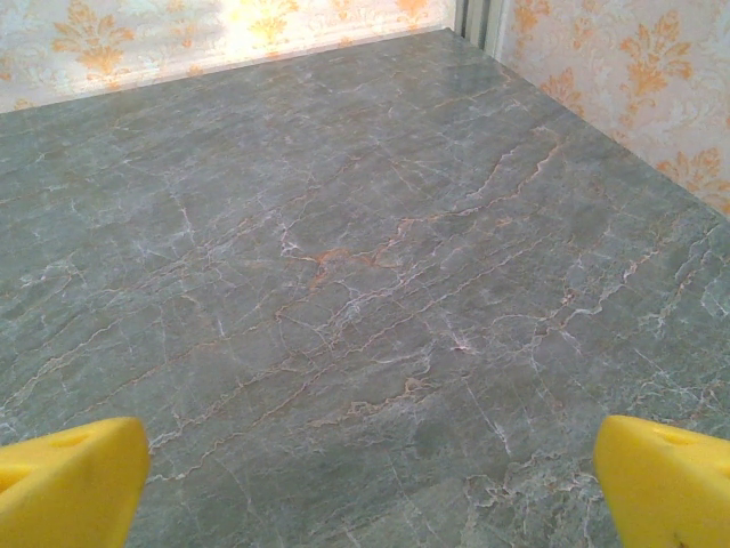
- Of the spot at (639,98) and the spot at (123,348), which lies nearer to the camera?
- the spot at (123,348)
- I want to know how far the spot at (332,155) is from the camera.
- 0.29 m
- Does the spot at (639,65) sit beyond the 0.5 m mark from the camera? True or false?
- false
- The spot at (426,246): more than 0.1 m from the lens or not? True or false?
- true
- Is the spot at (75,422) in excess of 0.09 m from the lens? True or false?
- true
